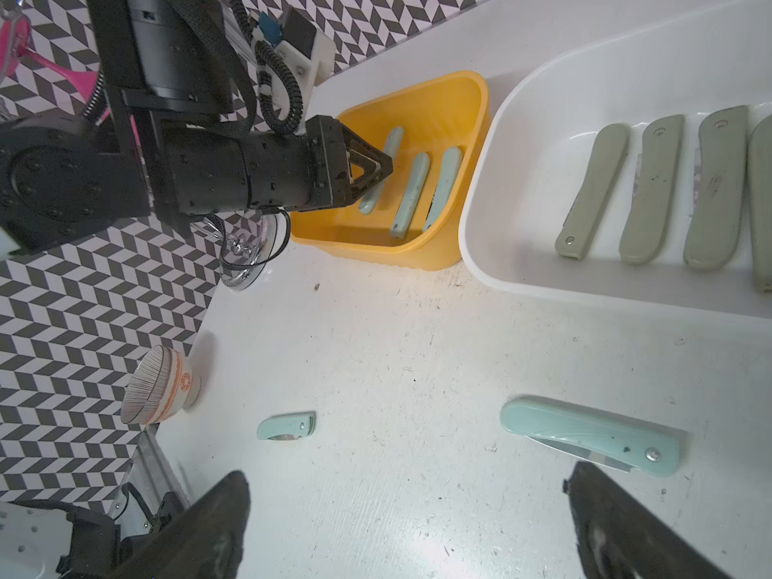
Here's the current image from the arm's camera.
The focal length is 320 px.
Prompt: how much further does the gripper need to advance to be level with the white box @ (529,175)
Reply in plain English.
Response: Close to 0.244 metres.

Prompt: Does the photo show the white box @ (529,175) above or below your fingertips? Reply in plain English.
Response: In the photo, the white box @ (529,175) is above the fingertips.

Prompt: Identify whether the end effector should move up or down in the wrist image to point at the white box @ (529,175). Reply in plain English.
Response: Up, in its own frame.

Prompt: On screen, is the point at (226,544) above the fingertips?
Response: No.

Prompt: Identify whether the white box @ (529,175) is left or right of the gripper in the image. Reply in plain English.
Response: That's right.

